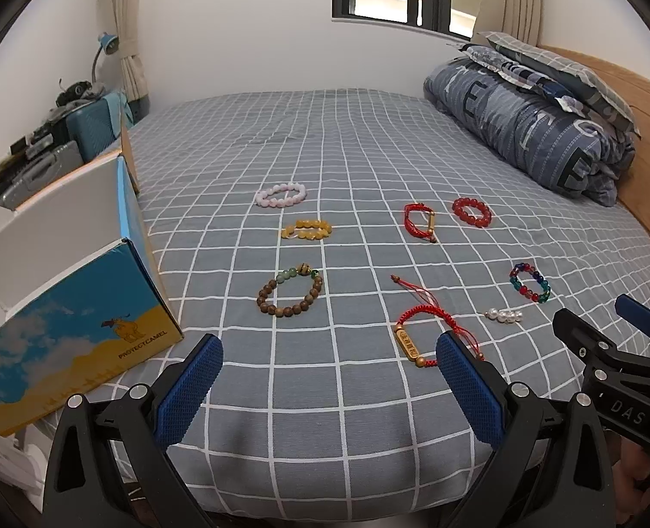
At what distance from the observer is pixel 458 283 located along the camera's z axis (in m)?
0.264

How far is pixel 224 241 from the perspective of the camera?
0.305 meters

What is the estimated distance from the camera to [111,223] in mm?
287

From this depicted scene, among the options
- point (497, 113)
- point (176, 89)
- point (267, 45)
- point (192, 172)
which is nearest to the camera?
point (192, 172)

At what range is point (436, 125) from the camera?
0.844 meters

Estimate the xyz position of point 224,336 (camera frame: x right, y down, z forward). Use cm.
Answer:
(-8.7, 6.2, 21.2)

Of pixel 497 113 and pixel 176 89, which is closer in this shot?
pixel 497 113

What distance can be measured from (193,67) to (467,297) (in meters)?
1.419

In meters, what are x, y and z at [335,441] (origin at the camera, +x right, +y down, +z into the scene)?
(0.006, 0.118, 0.148)

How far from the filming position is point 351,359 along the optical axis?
0.195 metres

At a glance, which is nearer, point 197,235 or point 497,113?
point 197,235

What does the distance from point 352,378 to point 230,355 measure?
0.099 meters

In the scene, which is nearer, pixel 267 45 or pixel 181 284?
pixel 181 284

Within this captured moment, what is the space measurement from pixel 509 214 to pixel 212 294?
18.45 inches

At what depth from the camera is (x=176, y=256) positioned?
0.937 feet

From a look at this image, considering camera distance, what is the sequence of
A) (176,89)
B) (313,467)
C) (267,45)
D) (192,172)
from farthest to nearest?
1. (176,89)
2. (267,45)
3. (192,172)
4. (313,467)

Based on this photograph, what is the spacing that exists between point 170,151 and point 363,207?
63.6 cm

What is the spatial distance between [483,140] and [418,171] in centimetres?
53.1

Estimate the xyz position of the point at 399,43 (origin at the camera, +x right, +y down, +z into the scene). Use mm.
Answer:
(339, -1023, 872)

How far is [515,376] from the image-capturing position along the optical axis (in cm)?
17.4

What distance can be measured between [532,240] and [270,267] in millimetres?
397

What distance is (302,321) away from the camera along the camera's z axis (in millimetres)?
227

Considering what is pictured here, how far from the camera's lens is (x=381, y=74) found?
994 millimetres
